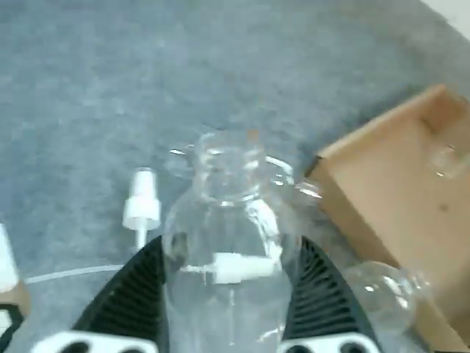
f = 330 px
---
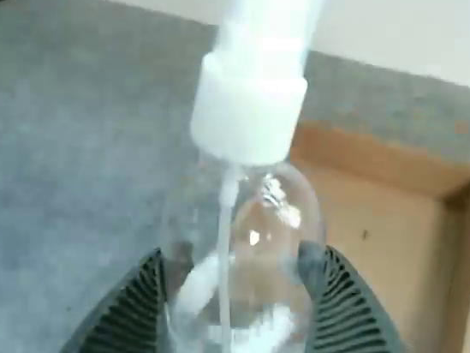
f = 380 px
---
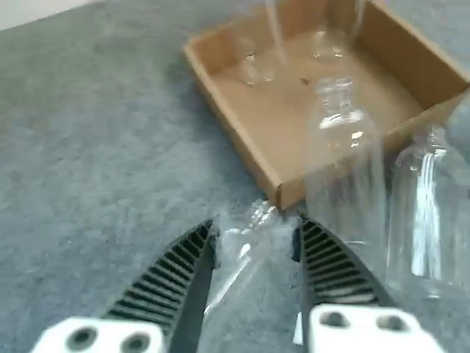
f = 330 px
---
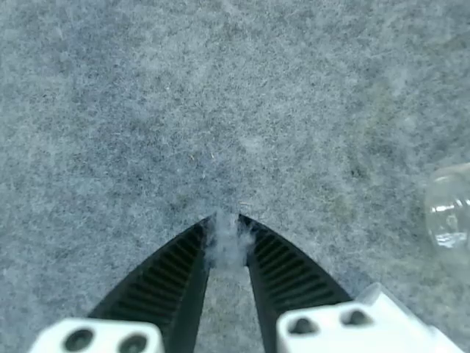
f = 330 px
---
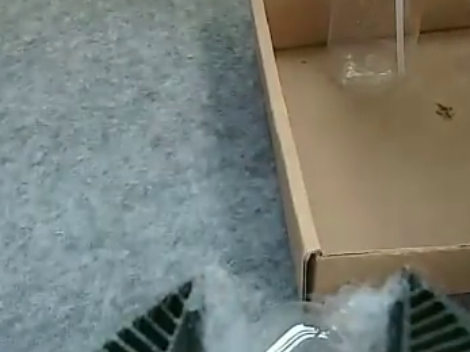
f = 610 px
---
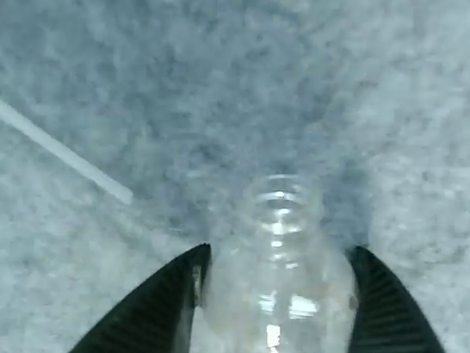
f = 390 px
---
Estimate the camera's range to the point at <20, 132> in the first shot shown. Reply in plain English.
Estimated at 25.1 cm.
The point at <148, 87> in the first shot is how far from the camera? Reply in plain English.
Roughly 28.8 cm from the viewpoint.
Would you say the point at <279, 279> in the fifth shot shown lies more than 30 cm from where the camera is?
nope
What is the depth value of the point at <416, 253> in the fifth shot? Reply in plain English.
Approximately 20.1 cm.
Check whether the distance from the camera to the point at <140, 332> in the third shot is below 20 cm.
yep
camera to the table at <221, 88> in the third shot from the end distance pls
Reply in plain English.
Approximately 15.5 cm.
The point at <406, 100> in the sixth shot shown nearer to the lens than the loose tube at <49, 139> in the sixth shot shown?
yep
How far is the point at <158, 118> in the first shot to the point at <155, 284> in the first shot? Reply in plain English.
Roughly 20.2 cm.
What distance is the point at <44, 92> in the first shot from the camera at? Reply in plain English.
Approximately 27.0 cm.
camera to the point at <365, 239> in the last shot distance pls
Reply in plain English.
11.4 cm.
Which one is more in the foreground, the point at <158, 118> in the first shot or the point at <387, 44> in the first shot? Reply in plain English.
Pretty sure it's the point at <158, 118> in the first shot.
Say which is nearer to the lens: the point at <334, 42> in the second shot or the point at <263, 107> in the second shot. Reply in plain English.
Going with the point at <263, 107> in the second shot.
